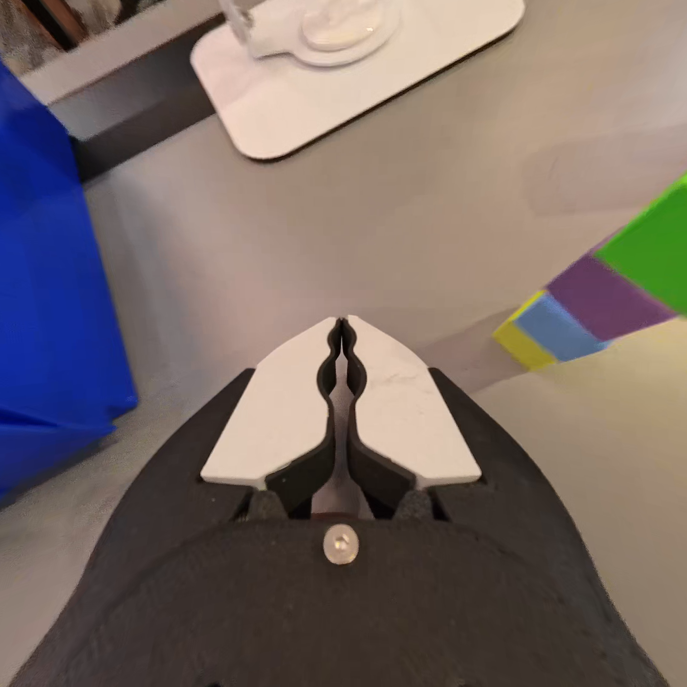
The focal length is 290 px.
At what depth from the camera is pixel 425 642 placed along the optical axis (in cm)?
3.9

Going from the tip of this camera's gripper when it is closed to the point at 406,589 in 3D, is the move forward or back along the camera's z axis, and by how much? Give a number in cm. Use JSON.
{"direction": "back", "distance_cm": 9.9}

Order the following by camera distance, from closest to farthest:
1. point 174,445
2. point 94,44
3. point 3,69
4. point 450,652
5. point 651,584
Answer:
point 450,652
point 174,445
point 651,584
point 3,69
point 94,44

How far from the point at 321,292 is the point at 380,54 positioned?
19.0 cm

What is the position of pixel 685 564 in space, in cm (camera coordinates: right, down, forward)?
(13.4, 8.7, 11.3)

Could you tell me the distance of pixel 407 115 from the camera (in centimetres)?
19.7

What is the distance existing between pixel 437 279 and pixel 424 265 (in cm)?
1.1

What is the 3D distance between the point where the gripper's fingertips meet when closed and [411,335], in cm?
4.0

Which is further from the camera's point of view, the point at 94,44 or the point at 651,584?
the point at 94,44

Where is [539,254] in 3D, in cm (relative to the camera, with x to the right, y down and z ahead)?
(10.7, -4.8, 15.7)

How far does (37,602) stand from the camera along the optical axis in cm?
14.7

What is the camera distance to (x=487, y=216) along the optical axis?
0.168 meters

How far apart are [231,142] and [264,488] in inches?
9.80

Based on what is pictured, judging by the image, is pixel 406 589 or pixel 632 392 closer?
pixel 406 589

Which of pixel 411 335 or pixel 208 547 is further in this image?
pixel 411 335

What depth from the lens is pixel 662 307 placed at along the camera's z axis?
7.0 centimetres

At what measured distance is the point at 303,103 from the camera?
8.28 inches

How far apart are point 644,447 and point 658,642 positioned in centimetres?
7.1

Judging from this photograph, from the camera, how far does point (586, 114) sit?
17.5cm

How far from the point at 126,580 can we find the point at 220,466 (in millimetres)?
22

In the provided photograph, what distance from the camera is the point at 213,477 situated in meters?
0.063

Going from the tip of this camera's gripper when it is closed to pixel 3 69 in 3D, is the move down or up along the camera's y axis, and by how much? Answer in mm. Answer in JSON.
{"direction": "up", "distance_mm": 176}

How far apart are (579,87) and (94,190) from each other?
0.348 metres

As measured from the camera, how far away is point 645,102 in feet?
0.561

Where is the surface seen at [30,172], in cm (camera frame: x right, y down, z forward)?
(-18.7, -10.2, 17.3)

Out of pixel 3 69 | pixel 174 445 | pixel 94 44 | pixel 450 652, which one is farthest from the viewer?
pixel 94 44

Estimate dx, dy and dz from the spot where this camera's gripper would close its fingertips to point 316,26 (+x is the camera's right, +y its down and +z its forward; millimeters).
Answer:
(-20, -229, 75)
